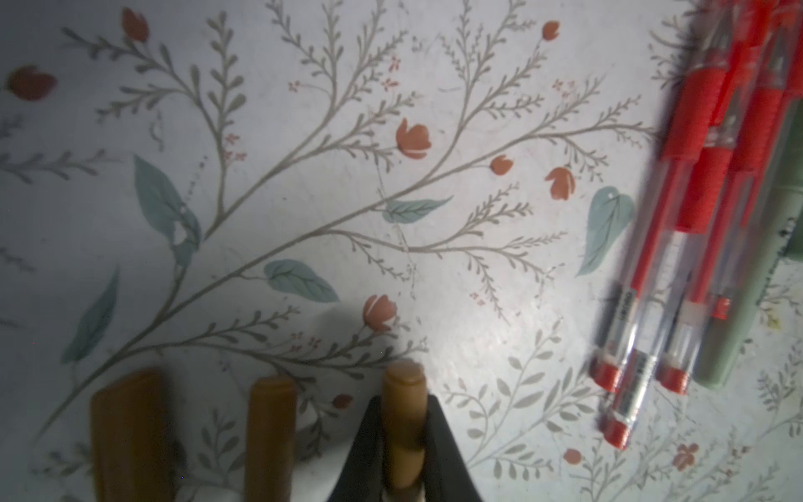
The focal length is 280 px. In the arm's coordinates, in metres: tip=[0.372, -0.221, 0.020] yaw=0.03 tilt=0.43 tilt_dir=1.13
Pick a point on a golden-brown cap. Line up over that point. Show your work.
Golden-brown cap: pixel (404, 386)
Going straight down, the gripper lands at: (401, 410)
Error right in the image ≈ -0.003 m
Error up in the image ≈ 0.019 m
Image right, in the arm's axes = (cos(yaw), sin(yaw)) = (cos(0.03), sin(0.03)) = (1.000, 0.030)
Image up, in the arm's axes = (-sin(yaw), cos(yaw)) = (-0.030, 1.000)
Move = error right · image right + error up · image up = -0.003 · (1.000, 0.030) + 0.019 · (-0.030, 1.000) = (-0.004, 0.019) m
New position = tip + move = (0.372, -0.221) + (-0.004, 0.019) = (0.368, -0.202) m
Distance to move = √((-0.004)² + 0.019²) = 0.019 m
Lined up to begin with (within 0.02 m)? 0.019 < 0.02, so yes
